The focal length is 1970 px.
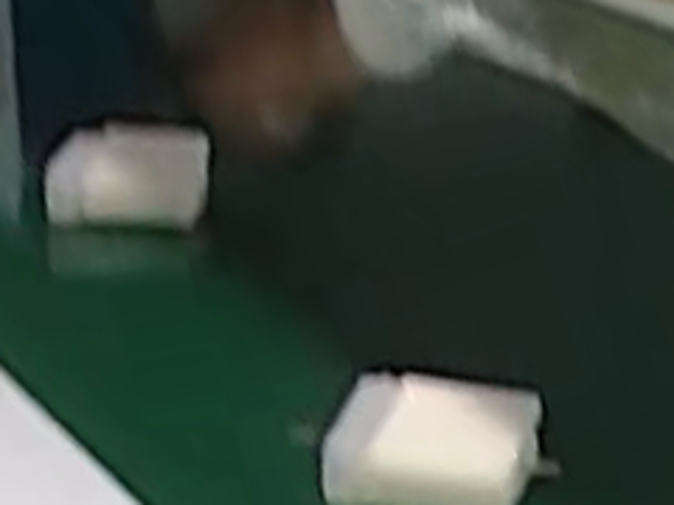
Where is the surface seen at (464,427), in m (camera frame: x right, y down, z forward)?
(0.032, 0.044, 0.489)

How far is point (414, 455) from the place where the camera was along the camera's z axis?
482 millimetres

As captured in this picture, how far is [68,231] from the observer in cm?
67.6

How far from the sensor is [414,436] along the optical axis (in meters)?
0.490

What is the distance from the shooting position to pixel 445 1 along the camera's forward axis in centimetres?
106.4

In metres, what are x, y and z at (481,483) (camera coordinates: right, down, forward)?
(0.035, 0.056, 0.474)

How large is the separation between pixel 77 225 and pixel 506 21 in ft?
1.491

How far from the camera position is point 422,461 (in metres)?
0.480

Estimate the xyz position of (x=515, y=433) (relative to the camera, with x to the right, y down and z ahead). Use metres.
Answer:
(0.045, 0.045, 0.490)

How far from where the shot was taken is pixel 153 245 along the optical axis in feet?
2.217

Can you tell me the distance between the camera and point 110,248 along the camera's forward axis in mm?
679

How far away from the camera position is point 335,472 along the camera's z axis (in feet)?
1.589

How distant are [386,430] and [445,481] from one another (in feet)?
0.081

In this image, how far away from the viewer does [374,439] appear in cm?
48.7
